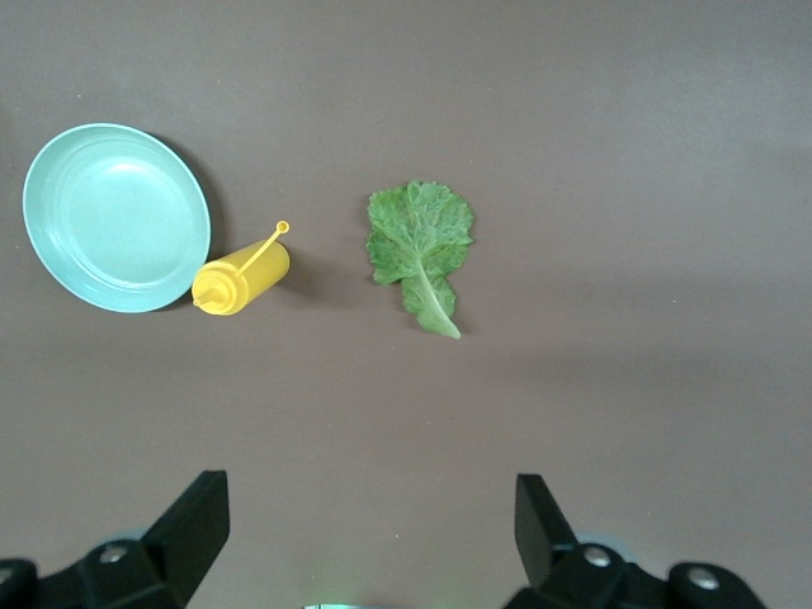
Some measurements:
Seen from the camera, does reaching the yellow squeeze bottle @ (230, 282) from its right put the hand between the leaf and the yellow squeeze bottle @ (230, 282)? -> Yes.
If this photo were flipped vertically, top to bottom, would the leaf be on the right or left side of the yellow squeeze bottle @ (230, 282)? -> Right.
